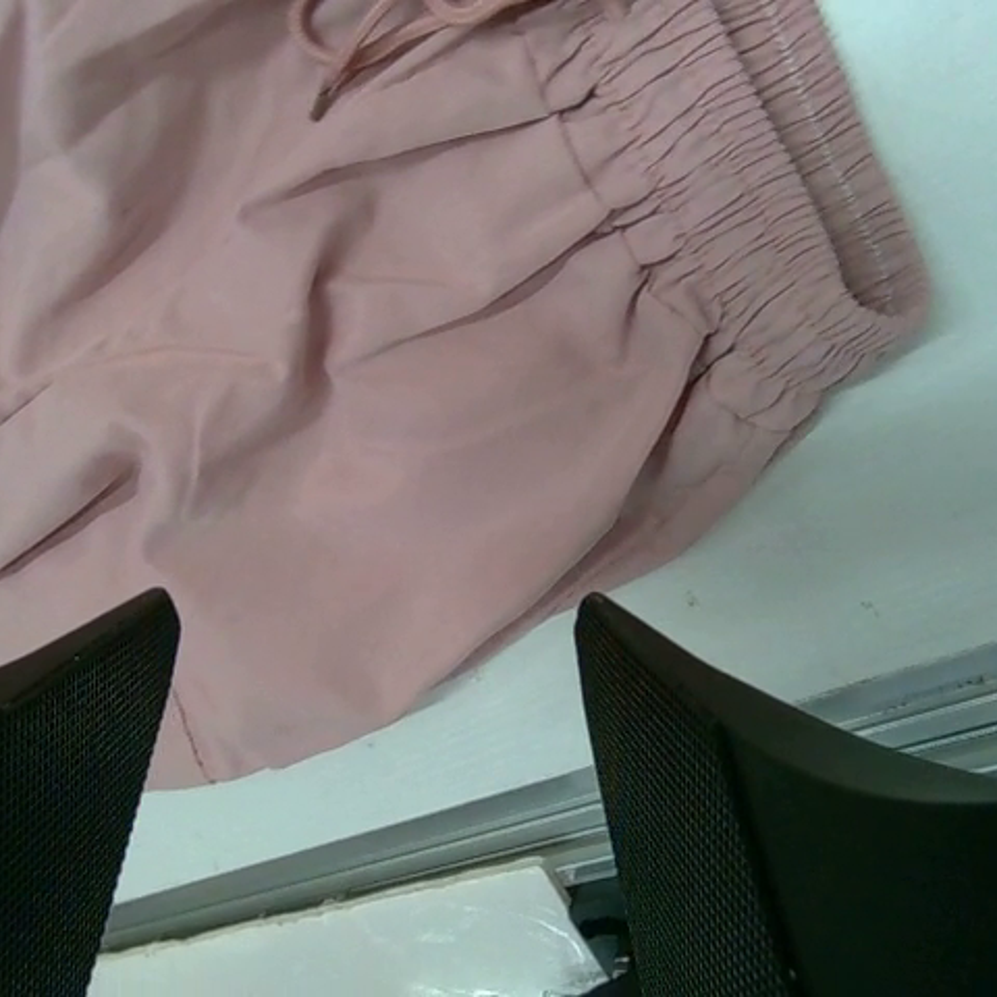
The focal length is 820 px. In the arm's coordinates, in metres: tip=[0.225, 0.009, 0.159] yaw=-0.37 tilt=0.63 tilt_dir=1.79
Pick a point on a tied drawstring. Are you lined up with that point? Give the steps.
Tied drawstring: at (362, 50)
Going straight down, the gripper lands at: (535, 430)
Error right in the picture ~ -0.058 m
Error up in the picture ~ 0.108 m
Picture right, in the arm's axes = (cos(yaw), sin(yaw)) = (cos(-0.37), sin(-0.37)) = (0.932, -0.362)
Picture up, in the arm's axes = (-sin(yaw), cos(yaw)) = (0.362, 0.932)
Move = error right * picture right + error up * picture up = -0.058 * (0.932, -0.362) + 0.108 * (0.362, 0.932) = (-0.015, 0.122) m
Goal = tip + move = (0.225, 0.009) + (-0.015, 0.122) = (0.210, 0.131) m
Length of the move = sqrt((-0.015)**2 + 0.122**2) = 0.123 m
Lined up (within 0.02 m)? 0.123 >= 0.02, so no
